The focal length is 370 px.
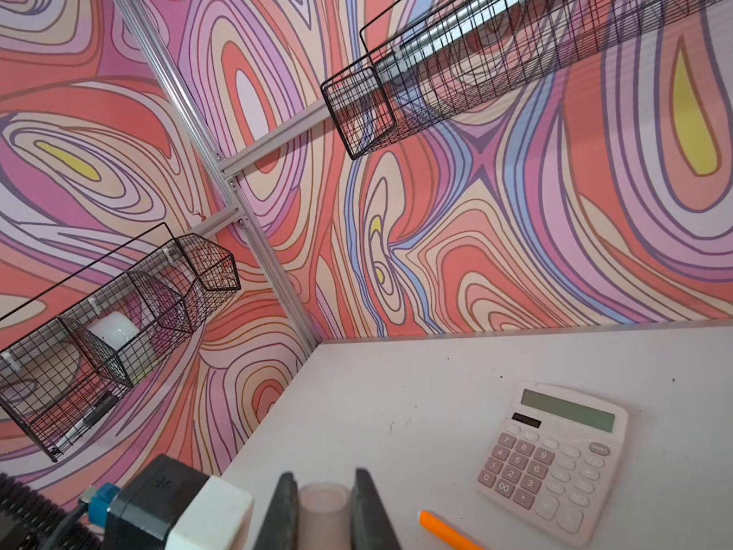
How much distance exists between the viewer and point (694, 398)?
0.452 metres

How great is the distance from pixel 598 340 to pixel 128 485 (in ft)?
2.025

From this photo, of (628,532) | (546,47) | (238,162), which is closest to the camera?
(628,532)

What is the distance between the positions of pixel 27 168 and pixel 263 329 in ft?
1.723

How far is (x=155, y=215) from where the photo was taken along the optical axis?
0.679m

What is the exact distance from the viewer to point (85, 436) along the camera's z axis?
0.537 meters

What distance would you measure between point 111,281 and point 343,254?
0.445 metres

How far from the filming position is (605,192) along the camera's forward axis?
541mm

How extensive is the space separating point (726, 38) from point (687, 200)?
16.2cm

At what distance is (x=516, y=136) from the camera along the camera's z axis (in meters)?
0.555

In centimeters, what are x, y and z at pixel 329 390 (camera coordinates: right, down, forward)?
(-8.2, 22.2, 73.9)

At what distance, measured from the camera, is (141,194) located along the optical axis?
2.175 ft

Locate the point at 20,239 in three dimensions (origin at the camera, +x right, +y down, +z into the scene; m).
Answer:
(-0.537, -0.053, 0.500)

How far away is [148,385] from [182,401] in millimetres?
73

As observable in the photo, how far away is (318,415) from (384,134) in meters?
0.477

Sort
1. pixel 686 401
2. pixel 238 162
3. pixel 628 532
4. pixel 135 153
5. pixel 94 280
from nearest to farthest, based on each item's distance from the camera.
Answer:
1. pixel 628 532
2. pixel 686 401
3. pixel 94 280
4. pixel 135 153
5. pixel 238 162

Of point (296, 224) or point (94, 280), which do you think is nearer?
point (94, 280)

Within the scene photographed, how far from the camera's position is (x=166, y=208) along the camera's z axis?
0.700 m

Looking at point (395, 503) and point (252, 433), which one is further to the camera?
point (252, 433)

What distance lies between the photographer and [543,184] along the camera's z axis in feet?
1.865

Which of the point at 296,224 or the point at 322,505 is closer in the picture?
the point at 322,505

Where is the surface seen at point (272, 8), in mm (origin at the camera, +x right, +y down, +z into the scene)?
(-163, -422, 608)

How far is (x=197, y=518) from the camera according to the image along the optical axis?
122mm
